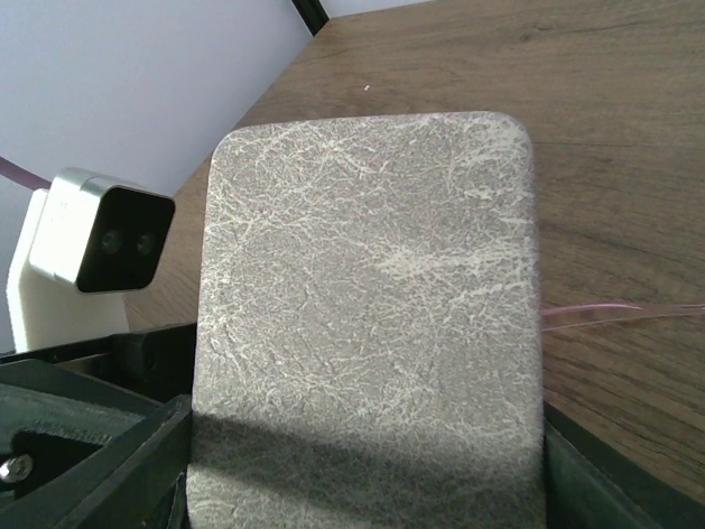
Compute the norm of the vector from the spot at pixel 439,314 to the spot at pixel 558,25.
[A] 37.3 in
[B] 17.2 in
B
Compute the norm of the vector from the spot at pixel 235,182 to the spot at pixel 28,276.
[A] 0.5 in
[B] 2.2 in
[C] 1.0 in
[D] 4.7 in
D
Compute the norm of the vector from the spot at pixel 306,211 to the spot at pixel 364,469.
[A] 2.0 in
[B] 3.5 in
A
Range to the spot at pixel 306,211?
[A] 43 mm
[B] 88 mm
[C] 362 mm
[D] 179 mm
B
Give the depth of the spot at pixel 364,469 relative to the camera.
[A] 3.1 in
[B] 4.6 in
A
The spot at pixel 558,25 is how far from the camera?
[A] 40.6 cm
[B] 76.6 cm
A
